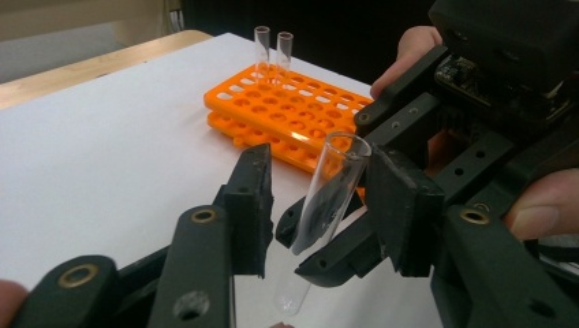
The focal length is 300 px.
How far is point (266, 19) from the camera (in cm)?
122.8
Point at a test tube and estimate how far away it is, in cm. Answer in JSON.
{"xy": [344, 160], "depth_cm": 9.6}
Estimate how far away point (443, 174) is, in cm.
10.8
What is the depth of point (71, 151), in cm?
29.9
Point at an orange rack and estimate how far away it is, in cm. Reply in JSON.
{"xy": [286, 115], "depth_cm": 30.8}
